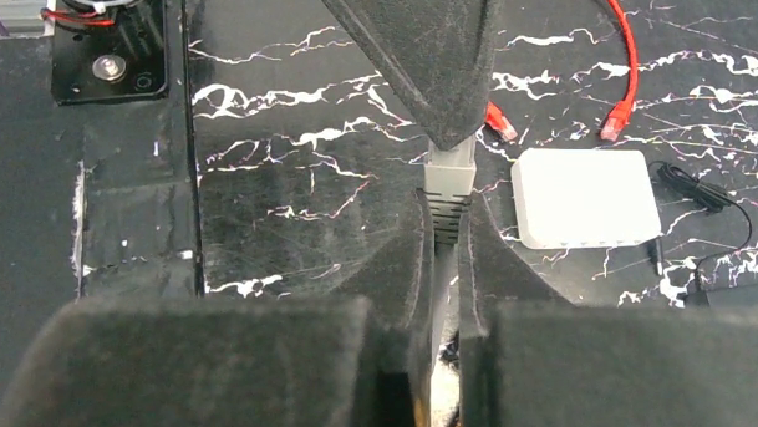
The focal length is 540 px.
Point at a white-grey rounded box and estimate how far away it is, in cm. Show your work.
Position in the image: (584, 196)
Edges: (512, 199), (652, 195)
Size in pixels = sqrt((652 - 512)^2 + (199 - 195)^2) = 140 px
True size ≈ 10.7 cm
Depth = focal length * true size / size in pixels = 540 * 10.7 / 140 = 41.3 cm
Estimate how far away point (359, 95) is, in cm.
41.0
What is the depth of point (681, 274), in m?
0.409
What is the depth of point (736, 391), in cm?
3.0
